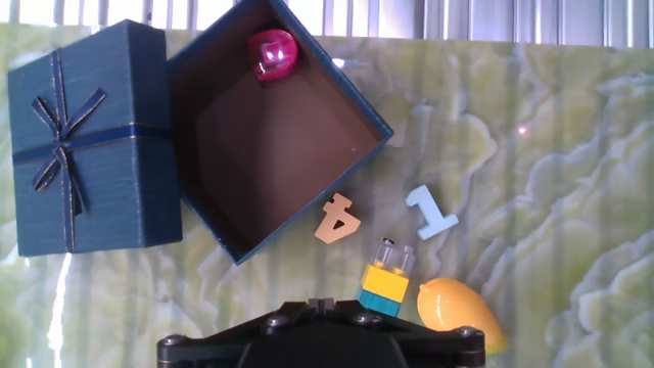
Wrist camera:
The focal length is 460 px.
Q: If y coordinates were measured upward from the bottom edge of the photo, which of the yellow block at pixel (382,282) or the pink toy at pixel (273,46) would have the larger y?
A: The pink toy
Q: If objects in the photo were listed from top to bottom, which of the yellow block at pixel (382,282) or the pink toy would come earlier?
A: The pink toy
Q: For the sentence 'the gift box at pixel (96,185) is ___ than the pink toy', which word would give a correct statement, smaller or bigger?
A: Bigger
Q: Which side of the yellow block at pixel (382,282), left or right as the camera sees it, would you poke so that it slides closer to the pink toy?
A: Right
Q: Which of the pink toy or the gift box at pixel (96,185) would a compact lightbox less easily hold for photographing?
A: The gift box
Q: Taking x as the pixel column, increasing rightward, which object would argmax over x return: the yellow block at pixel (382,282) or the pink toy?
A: The yellow block
